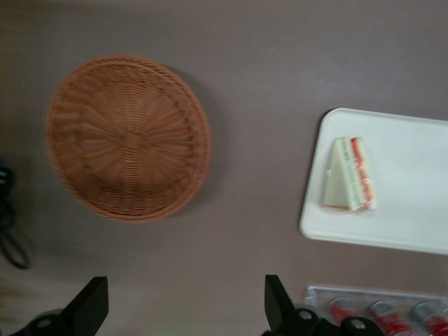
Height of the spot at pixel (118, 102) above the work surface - 16mm
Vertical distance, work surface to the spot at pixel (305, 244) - 0mm
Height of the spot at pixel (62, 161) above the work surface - 42mm
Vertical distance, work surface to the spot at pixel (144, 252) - 0mm
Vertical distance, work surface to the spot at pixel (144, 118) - 19mm
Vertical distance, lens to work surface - 520mm
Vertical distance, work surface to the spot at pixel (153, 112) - 18mm
